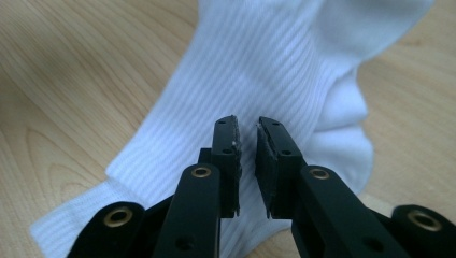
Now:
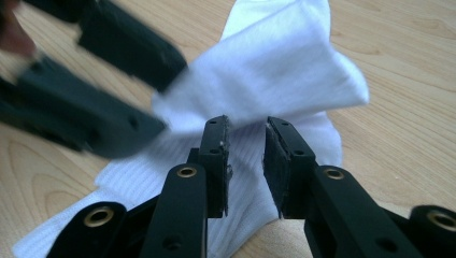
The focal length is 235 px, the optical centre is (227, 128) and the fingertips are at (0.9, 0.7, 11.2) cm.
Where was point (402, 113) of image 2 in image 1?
[443, 115]
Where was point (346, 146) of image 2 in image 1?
[376, 151]
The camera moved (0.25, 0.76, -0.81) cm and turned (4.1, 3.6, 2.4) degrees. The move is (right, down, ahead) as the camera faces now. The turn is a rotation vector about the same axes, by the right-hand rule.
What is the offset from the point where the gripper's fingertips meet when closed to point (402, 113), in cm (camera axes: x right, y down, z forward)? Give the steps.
Same point in image 1: (443, 115)
Lens distortion: small
Without the rotation = (443, 115) rotated by (-4.1, -3.6, -2.4) degrees = (416, 124)
Parallax in x = 416 - 402 = 14 px
Pixels from centre = 416 - 227 = 189 px
Depth = (focal length * move right - pixels from centre * move ahead) / parallax = (235 * 0.25 - 189 * (-0.81)) / 14 = (58.75 - (-153.09)) / 14 = 211.84 / 14 = 15.1 cm
Right of the camera: about 11.4 cm
Down from the camera: about -1.0 cm
Offset = (right, down, depth) - fingertips = (11.4, -1.0, 15.1) - (0.9, 0.7, 11.2) = (10.5, -1.7, 3.9) cm
Between the fingers? no
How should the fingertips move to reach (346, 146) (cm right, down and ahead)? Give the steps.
Same point in image 1: (376, 151)
Lens distortion: small
Without the rotation = (376, 151) rotated by (-4.1, -3.6, -2.4) degrees = (358, 161)
Parallax in y = 161 - 146 = 15 px
Pixels from centre = 161 - 128 = 33 px
Depth = (focal length * move down - pixels from centre * move ahead) / parallax = (235 * 0.76 - 33 * (-0.81)) / 15 = (178.6 - (-26.73)) / 15 = 205.33 / 15 = 13.7 cm
Right of the camera = (x - centre x) * depth / focal length = (346 - 227) * 13.7 / 235 = 6.9 cm
Down from the camera = (y - centre y) * depth / focal length = (146 - 128) * 13.7 / 235 = 1.0 cm
Offset = (right, down, depth) - fingertips = (6.9, 1.0, 13.7) - (0.9, 0.7, 11.2) = (6.0, 0.3, 2.5) cm
Between the fingers? no
